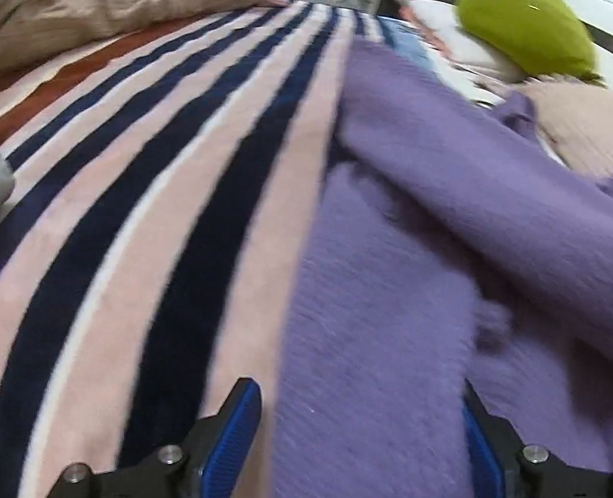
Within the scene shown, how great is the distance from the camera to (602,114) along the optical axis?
385mm

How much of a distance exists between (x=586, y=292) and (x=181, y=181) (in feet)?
0.75

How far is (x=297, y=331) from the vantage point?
4.95 inches

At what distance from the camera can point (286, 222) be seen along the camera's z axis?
8.02 inches

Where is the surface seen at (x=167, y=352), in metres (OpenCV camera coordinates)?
(-0.060, 0.041, 0.136)

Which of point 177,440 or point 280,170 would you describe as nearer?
point 177,440

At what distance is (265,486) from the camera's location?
0.341ft

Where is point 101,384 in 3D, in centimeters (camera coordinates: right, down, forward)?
(-8.7, 5.2, 12.0)

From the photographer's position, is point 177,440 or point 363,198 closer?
point 177,440

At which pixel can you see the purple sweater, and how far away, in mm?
[401, 316], 123 mm

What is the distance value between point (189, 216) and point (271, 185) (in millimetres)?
58

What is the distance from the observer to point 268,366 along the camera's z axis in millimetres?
140

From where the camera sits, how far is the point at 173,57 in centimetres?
40.0

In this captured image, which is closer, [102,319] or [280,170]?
[102,319]

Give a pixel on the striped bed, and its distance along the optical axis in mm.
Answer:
(125, 201), 196 mm

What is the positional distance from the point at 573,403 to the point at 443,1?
1.36 metres

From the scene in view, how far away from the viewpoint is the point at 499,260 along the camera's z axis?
0.13 meters

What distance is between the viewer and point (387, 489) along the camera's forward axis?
0.08m

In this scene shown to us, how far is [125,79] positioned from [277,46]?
0.814 feet
